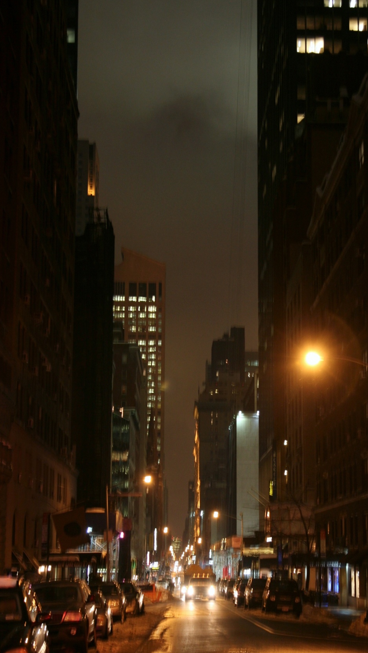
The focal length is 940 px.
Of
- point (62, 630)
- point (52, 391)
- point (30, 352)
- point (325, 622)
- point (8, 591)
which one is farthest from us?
point (52, 391)

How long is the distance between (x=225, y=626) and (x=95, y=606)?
41.8ft

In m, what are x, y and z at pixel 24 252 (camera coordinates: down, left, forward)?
(-4.24, 9.11, 54.48)

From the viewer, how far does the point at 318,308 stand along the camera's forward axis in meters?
75.7

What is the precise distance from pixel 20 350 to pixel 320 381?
29412 mm

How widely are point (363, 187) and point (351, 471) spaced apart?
18275mm

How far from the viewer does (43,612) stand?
1685cm

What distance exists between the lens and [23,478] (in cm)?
5462

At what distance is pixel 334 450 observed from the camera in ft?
220

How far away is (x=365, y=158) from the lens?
57434mm

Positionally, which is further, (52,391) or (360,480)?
(52,391)

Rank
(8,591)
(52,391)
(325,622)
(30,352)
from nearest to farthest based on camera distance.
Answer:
(8,591), (325,622), (30,352), (52,391)

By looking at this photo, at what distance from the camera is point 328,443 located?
6985cm

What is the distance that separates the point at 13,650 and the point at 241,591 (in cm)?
4558

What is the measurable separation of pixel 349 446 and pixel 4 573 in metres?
25.8

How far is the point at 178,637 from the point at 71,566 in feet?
149

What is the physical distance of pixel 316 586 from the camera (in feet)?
246

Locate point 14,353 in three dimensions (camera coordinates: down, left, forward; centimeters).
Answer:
(146, 914, 5138)

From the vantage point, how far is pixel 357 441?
2275 inches

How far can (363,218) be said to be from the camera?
2255 inches

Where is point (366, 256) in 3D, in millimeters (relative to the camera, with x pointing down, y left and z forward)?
(-4237, -11013, 56733)

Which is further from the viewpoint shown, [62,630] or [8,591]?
[62,630]

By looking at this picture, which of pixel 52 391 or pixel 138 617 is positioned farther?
pixel 52 391
